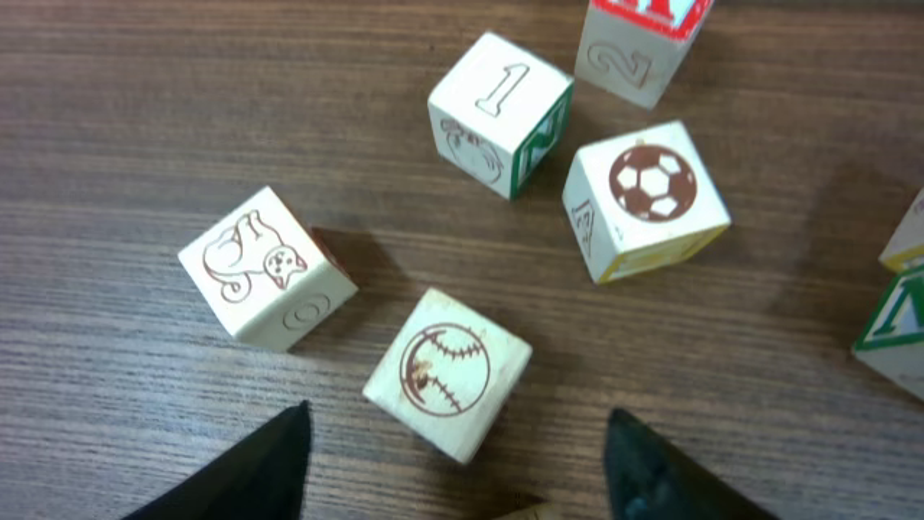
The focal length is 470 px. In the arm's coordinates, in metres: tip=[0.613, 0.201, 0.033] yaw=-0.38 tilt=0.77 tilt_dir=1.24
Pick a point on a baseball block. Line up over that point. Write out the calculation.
Baseball block: at (443, 371)
Where the gripper would land: (459, 430)
Error right in the image ≈ -0.003 m
Error up in the image ≈ 0.014 m
Image right, in the arm's axes = (cos(yaw), sin(yaw)) = (cos(-0.38), sin(-0.38)) = (0.929, -0.371)
Image up, in the arm's axes = (-sin(yaw), cos(yaw)) = (0.371, 0.929)
Move = error right * image right + error up * image up = -0.003 * (0.929, -0.371) + 0.014 * (0.371, 0.929) = (0.002, 0.014) m
New position = tip + move = (0.613, 0.201) + (0.002, 0.014) = (0.615, 0.215) m
Length of the move = sqrt(0.002^2 + 0.014^2) = 0.014 m
Already lined up (within 0.02 m)? 0.014 < 0.02, so yes
